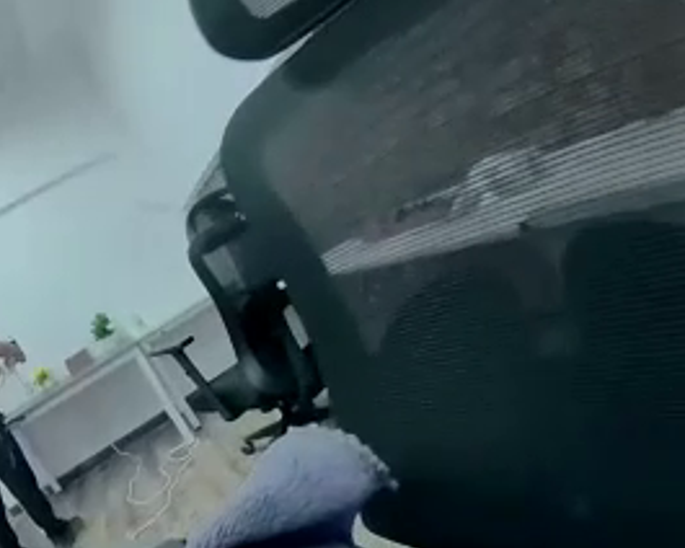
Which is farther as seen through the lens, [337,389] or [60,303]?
[60,303]

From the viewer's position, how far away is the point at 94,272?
2.46 meters

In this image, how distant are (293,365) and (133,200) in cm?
212.9

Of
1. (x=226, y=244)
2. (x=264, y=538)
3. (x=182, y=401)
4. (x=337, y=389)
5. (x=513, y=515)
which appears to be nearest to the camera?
(x=264, y=538)

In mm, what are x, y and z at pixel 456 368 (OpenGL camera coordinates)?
(90, -70, -310)

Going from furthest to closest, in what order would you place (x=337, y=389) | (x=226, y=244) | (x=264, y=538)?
(x=226, y=244) > (x=337, y=389) > (x=264, y=538)

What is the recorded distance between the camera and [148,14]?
164.0 cm

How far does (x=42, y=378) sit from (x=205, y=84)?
7.104ft

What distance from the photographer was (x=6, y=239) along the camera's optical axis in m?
2.15

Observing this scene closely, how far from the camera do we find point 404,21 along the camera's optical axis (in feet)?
0.94

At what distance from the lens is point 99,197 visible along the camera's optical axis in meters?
2.54

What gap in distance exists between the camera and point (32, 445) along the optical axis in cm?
206.4

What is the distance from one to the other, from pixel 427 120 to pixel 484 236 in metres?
0.09

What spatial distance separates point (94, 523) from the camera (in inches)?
58.89

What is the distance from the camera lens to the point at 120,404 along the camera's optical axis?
2.47 meters

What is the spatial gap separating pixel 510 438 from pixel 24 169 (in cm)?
324.4

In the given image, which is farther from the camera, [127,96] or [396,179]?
[127,96]

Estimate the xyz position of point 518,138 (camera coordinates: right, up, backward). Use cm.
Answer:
(11.5, 8.8, -26.2)

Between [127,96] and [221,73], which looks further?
[127,96]

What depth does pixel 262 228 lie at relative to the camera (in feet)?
1.31

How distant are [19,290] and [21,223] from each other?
509 millimetres

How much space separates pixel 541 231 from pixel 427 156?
0.09 m

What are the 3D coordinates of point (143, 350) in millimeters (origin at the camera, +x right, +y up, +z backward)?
(-1133, -420, -2026)
